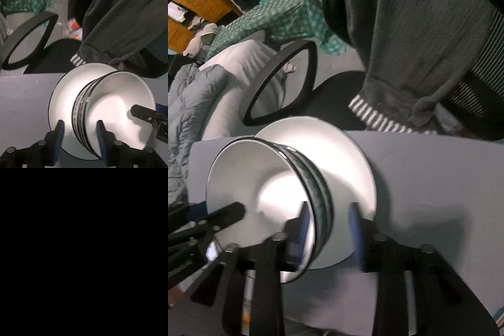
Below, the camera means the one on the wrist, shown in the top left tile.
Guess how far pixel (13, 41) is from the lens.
23 cm

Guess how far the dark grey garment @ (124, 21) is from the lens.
29 cm

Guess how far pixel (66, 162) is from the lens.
16 cm

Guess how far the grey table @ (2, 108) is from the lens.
15 cm

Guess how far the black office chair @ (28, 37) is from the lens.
84 cm

